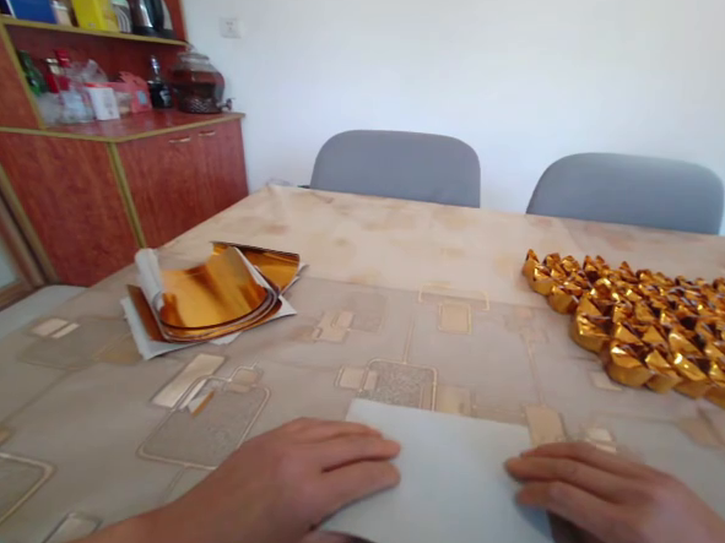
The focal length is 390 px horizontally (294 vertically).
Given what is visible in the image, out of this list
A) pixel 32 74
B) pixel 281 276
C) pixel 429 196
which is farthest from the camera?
pixel 32 74

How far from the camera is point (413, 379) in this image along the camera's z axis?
37.6cm

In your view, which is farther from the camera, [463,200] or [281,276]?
[463,200]

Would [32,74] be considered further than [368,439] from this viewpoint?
Yes

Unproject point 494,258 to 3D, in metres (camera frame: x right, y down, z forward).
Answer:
(0.210, -0.030, 0.601)

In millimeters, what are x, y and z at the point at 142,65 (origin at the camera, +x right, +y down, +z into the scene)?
(-932, -1166, 1558)

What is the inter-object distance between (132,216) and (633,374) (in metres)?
1.414

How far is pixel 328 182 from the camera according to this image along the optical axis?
34.21 inches

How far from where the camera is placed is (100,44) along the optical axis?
1379 millimetres

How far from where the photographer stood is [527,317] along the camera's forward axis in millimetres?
471

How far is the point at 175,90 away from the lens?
5.232ft

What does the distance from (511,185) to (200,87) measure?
143.0 cm

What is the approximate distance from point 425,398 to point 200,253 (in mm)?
415

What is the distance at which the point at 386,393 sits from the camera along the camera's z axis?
0.361m

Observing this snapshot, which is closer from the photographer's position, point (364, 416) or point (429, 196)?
point (364, 416)

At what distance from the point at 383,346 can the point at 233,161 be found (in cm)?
174.8

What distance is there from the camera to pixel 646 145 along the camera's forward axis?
1.491 m

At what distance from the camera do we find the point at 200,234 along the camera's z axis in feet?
2.072

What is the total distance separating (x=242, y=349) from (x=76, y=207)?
4.253 ft

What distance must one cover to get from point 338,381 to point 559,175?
76.0 centimetres

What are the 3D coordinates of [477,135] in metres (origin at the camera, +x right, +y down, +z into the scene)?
(0.486, -0.768, 1.517)

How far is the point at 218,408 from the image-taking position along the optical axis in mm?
345

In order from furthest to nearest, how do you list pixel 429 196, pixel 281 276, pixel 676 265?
pixel 429 196 → pixel 676 265 → pixel 281 276
